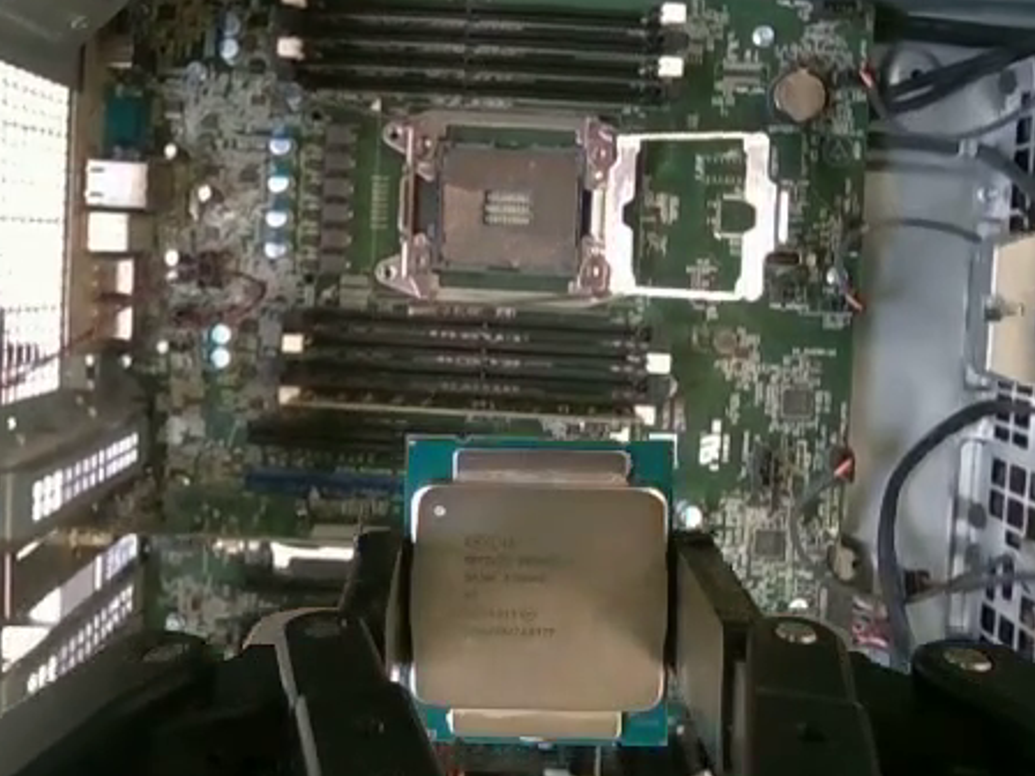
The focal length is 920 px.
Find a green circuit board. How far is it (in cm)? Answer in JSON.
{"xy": [745, 195], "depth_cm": 36.9}
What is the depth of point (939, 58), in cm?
38.4
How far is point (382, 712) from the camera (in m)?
0.092
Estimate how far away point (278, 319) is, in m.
0.372
